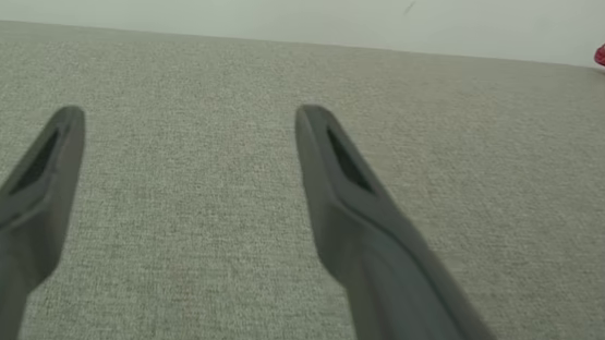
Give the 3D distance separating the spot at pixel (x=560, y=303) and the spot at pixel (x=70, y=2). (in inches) About 20.8 inches, straight-line.
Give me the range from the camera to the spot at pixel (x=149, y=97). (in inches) 13.3 inches from the camera.
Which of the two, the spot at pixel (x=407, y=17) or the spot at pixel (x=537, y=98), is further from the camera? Looks like the spot at pixel (x=407, y=17).
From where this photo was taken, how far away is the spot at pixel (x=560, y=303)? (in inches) Maybe 10.9 inches.
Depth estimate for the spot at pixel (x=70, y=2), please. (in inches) I'd say 22.0 inches.
